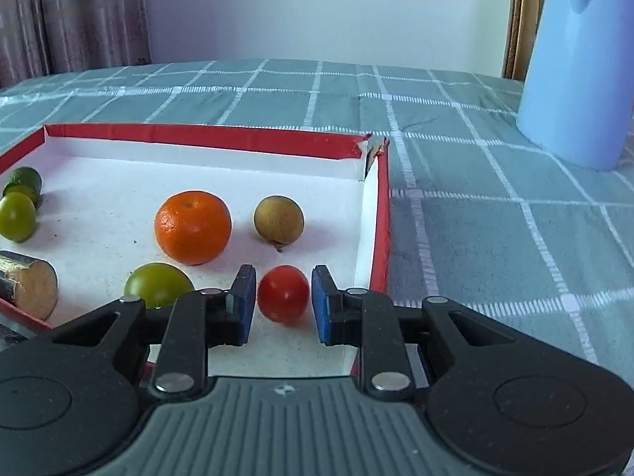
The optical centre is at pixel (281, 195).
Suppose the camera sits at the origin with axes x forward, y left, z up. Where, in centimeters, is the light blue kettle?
(27.0, -31.1, 12.2)
